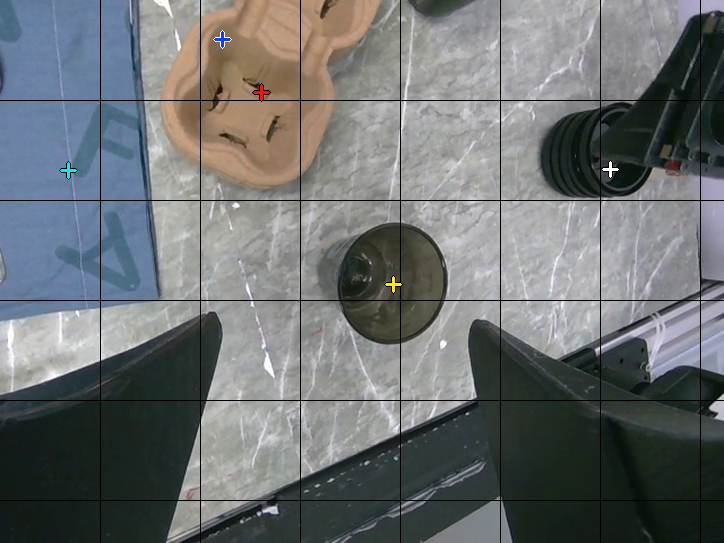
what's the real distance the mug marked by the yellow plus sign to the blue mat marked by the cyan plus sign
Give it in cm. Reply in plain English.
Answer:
Measured in 3D, the distance from the mug marked by the yellow plus sign to the blue mat marked by the cyan plus sign is 26.7 cm.
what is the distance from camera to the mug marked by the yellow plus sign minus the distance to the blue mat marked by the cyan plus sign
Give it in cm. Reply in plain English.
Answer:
How much farther the mug marked by the yellow plus sign is than the blue mat marked by the cyan plus sign from the camera: 8.7 cm.
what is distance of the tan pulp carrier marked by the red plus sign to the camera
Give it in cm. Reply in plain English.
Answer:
The photo places the tan pulp carrier marked by the red plus sign at a depth of 33.7 cm.
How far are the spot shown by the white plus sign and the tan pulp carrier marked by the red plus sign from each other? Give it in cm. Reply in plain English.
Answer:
Between the spot shown by the white plus sign and the tan pulp carrier marked by the red plus sign, the distance is 35.5 cm.
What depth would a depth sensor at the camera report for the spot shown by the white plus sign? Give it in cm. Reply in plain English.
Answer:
Along the camera's viewing axis, the spot shown by the white plus sign is 45.4 cm out.
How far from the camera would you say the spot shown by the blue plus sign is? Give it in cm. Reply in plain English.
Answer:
The camera is separated from the spot shown by the blue plus sign by 29.5 cm.
